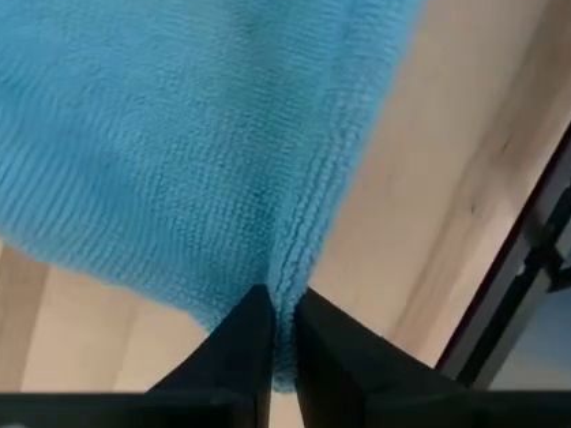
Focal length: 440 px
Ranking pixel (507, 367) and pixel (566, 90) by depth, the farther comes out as pixel (507, 367).
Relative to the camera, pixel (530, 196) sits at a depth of 14.6 cm.
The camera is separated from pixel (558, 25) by 13.2 cm.
